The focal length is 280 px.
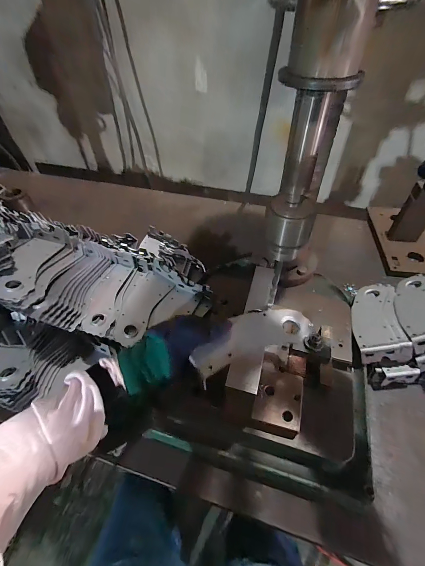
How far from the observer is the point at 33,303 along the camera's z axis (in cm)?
43.3

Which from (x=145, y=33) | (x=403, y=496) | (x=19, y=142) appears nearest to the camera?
(x=403, y=496)

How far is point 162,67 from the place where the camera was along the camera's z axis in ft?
3.643

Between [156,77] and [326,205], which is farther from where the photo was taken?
[326,205]

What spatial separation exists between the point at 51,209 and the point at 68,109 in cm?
74.5

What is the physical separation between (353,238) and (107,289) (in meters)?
0.683

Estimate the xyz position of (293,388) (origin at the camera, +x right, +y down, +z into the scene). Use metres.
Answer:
(0.125, 0.163, 0.429)

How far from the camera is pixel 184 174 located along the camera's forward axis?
1.381 m

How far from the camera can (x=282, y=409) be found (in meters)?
0.408

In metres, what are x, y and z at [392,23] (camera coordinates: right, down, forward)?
(0.529, -0.765, 0.814)

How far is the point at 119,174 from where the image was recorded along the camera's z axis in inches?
57.26

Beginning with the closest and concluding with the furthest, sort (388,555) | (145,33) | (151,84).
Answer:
(388,555) → (145,33) → (151,84)

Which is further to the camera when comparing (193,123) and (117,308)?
(193,123)

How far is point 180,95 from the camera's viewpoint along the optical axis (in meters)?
1.165

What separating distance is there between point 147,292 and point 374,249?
0.618 meters

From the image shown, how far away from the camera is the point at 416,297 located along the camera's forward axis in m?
0.537

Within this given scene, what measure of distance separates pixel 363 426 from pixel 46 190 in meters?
1.047

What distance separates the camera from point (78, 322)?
1.583 ft

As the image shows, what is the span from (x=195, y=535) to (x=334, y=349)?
0.903 m

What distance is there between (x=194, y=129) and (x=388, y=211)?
2.823ft

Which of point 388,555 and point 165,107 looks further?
point 165,107

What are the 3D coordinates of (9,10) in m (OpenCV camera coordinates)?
(-0.799, -1.070, 1.087)

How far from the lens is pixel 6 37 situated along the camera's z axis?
1145mm
